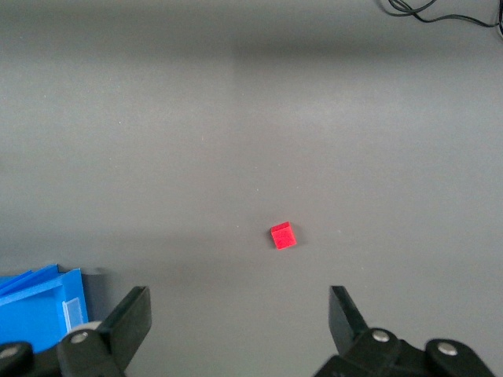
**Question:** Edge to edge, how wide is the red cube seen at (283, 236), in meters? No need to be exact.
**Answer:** 0.04

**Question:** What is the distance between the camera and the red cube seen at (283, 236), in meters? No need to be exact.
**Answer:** 0.55

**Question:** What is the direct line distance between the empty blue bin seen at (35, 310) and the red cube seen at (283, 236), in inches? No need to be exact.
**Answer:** 20

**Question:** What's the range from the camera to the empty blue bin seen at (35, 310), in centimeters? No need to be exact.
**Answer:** 60

